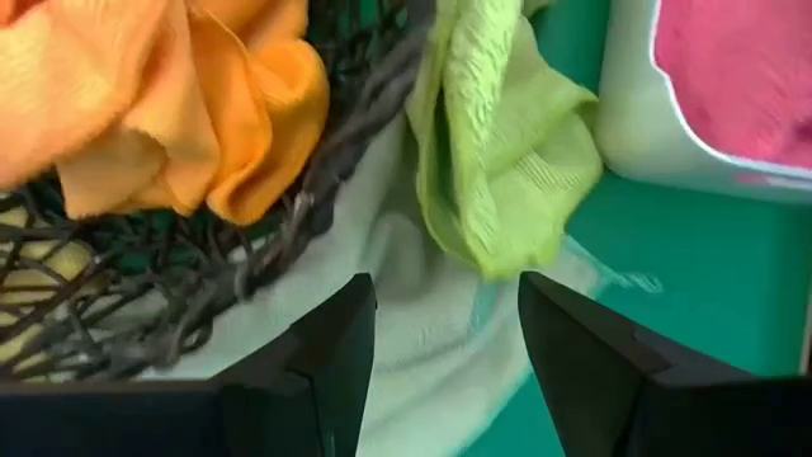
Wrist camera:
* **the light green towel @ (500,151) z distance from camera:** 0.170m.
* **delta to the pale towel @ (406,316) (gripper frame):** 0.010m left; 0.034m down; 0.043m forward.
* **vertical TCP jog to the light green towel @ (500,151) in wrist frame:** 0.025m up.
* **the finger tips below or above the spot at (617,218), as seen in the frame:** Below.
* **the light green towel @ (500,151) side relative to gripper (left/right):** Right.
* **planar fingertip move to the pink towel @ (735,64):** 0.106m right; 0.059m up.
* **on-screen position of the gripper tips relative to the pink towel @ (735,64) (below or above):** Below.
